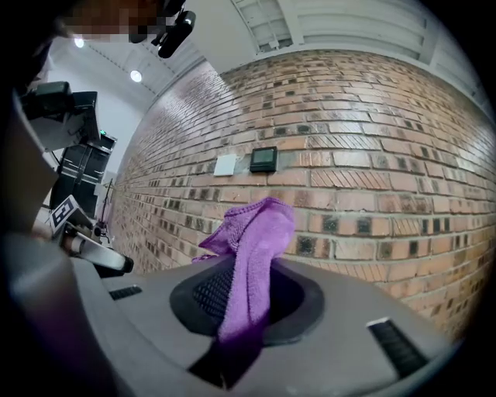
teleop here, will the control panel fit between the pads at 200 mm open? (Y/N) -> Y
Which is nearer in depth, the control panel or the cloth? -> the cloth
